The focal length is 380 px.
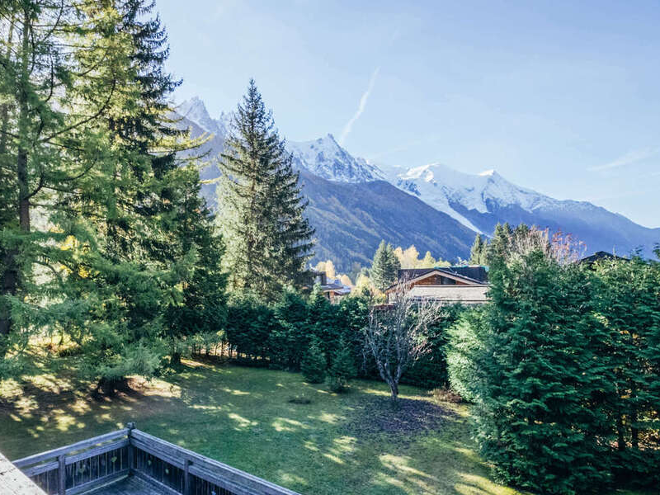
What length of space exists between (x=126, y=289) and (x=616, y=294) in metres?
14.2

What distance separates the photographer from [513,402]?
343 inches

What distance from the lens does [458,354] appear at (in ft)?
38.3

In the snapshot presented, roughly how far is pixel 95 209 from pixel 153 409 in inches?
284

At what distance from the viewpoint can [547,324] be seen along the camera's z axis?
29.8 ft

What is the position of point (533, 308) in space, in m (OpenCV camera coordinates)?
(4.59, 1.39, 9.05)

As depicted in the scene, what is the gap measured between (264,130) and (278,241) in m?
8.29

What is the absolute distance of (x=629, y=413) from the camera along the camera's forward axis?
9.54 m

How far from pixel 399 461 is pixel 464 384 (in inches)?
121

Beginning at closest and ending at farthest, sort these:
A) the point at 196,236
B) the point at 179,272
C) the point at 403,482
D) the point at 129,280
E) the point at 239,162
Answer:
the point at 403,482, the point at 129,280, the point at 179,272, the point at 196,236, the point at 239,162

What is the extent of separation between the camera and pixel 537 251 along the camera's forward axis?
30.2 feet

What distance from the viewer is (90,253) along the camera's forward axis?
10045 mm

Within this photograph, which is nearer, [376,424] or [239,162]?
[376,424]

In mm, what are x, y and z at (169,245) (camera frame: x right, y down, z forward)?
(-6658, -81, 15171)

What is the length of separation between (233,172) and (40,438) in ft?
66.3

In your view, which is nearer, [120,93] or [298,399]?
[120,93]

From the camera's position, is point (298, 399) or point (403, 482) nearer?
point (403, 482)

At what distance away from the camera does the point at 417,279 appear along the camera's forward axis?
37.6 m

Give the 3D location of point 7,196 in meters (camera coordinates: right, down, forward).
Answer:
(-8.96, -1.40, 9.86)

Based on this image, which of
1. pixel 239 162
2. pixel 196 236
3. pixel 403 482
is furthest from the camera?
pixel 239 162

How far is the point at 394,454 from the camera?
10.2 m

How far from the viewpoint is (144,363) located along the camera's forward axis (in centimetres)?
1073

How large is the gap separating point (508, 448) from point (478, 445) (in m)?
1.96
